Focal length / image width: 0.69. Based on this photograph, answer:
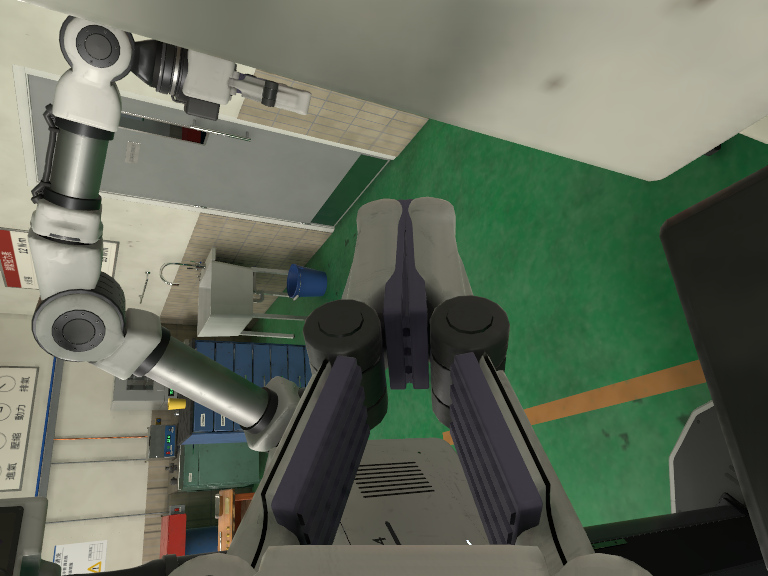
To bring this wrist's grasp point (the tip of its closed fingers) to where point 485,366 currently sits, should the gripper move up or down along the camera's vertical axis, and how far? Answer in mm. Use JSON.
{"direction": "down", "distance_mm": 19}

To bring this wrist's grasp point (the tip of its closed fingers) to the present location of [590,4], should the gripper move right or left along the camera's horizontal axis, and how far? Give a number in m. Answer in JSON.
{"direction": "right", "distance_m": 0.042}

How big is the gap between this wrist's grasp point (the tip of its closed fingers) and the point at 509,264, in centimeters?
238.2

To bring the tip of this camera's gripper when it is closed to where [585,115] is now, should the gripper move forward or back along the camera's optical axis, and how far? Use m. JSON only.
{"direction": "forward", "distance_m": 0.026}

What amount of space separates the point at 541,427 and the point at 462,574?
7.476 feet

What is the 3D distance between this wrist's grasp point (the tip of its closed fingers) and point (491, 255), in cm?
248.8

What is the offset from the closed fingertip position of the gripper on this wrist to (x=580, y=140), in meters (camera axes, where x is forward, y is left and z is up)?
(0.038, -0.058, 0.042)

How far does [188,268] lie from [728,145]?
13.175ft

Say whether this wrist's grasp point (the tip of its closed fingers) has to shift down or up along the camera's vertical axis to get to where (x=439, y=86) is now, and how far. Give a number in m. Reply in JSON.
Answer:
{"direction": "up", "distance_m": 0.049}

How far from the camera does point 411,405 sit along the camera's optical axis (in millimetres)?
3074

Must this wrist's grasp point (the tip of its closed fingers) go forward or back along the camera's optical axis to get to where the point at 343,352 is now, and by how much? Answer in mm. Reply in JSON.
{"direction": "back", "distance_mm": 39}

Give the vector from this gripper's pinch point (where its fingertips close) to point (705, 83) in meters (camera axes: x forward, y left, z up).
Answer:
(0.018, -0.086, 0.053)

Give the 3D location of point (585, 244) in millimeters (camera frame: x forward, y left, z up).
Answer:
(2071, -775, 167)

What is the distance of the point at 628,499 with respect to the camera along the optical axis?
1.806 m

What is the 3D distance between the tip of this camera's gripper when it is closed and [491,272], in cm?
247.2

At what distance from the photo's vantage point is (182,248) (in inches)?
173.80

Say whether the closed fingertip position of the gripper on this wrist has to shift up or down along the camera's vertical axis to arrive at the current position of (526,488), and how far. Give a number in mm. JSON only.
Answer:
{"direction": "down", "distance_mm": 33}

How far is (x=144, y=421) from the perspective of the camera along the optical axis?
5510 mm

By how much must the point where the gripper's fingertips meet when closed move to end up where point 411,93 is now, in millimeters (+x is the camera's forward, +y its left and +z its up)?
(10, -2, 48)

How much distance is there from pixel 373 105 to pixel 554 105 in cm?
305.4
